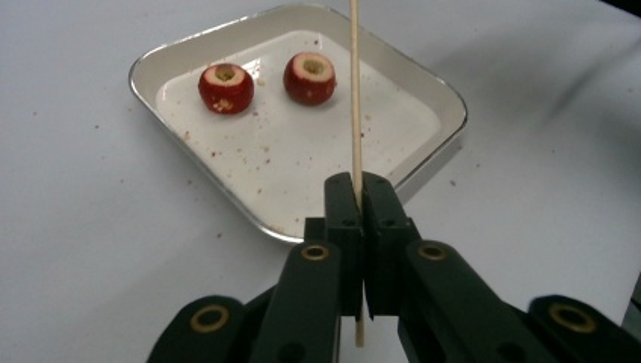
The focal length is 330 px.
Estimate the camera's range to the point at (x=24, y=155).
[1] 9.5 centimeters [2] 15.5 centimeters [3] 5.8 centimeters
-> 2
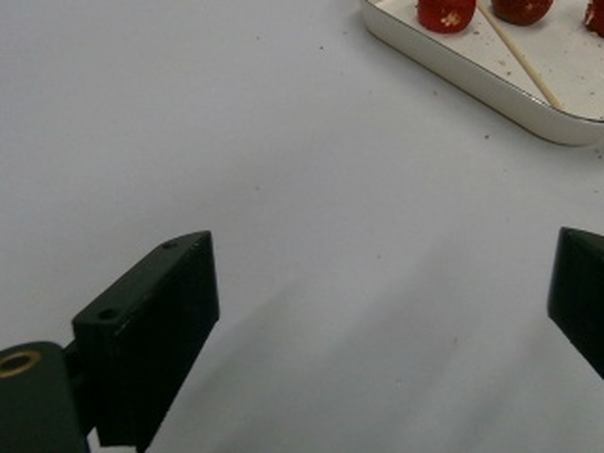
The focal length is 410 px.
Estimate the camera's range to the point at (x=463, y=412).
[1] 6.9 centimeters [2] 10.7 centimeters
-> 2
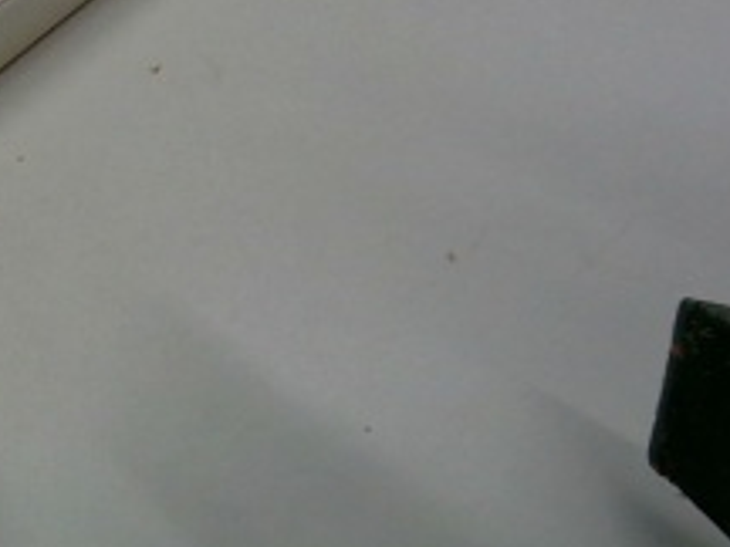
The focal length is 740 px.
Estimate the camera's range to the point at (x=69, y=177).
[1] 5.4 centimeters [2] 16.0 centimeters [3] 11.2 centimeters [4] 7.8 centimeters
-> 2
